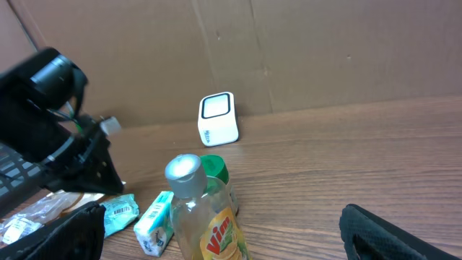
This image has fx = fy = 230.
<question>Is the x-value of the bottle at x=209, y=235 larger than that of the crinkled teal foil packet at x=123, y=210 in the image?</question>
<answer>yes</answer>
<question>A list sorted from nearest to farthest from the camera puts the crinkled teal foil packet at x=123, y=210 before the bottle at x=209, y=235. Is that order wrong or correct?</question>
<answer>wrong</answer>
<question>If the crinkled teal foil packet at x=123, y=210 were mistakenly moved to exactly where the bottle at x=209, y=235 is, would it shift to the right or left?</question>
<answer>right</answer>
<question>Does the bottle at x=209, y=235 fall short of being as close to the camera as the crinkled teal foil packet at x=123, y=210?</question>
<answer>no</answer>
